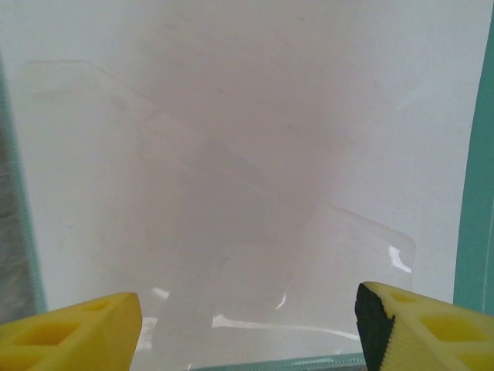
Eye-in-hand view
### The teal strip near (474, 280) is to the right of the end effector, true? True or false?
true

